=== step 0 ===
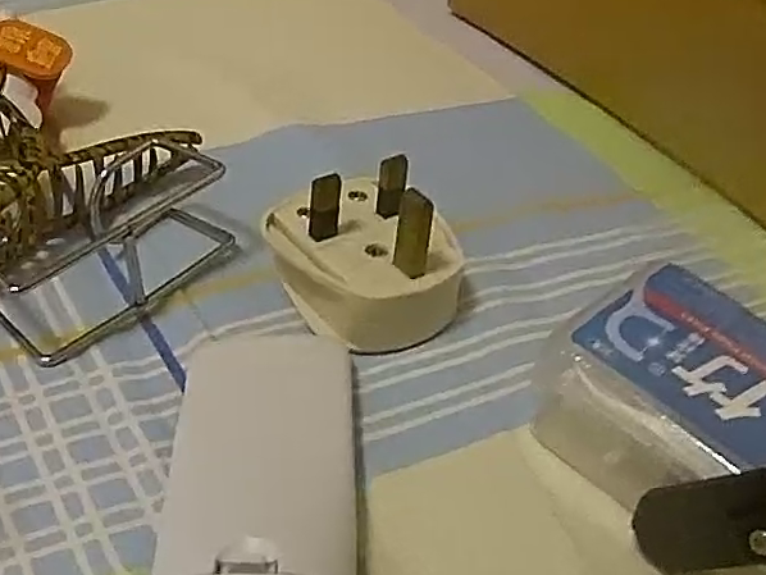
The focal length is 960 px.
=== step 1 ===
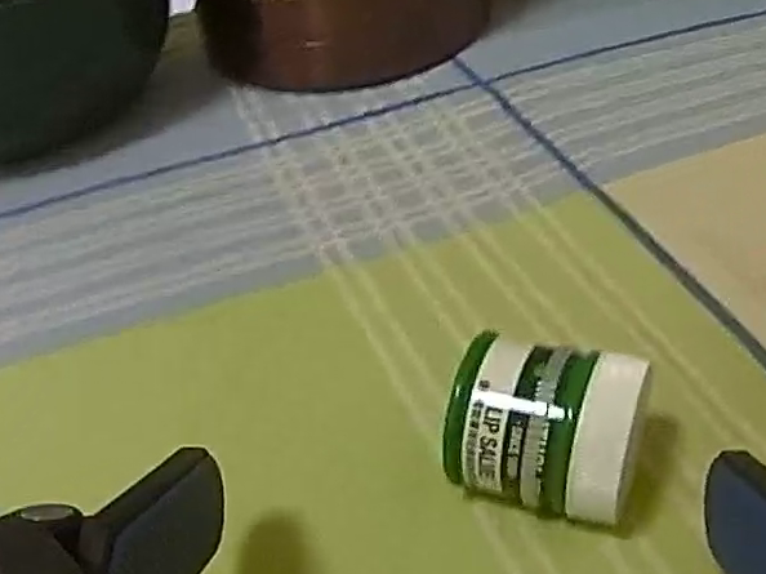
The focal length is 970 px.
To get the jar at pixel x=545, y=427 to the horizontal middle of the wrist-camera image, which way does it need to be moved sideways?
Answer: left
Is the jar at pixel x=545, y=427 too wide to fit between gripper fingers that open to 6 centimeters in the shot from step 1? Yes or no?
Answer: no
